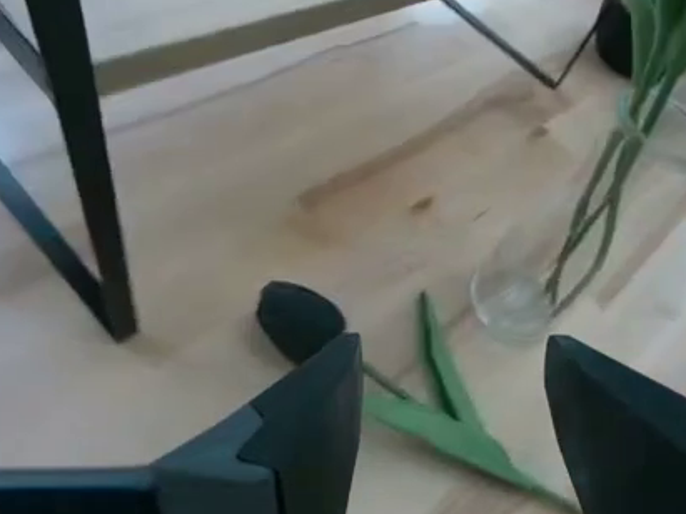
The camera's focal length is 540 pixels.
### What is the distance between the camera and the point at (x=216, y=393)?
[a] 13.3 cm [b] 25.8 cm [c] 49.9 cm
[b] 25.8 cm

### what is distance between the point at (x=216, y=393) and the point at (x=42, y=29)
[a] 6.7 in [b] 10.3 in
[a] 6.7 in

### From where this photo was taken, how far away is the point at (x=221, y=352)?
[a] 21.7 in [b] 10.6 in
[b] 10.6 in

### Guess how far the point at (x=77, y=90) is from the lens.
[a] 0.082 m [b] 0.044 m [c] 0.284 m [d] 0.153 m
[d] 0.153 m

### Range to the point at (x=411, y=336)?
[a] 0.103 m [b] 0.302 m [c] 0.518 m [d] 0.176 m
[b] 0.302 m

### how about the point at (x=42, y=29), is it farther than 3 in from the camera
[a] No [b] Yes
[b] Yes

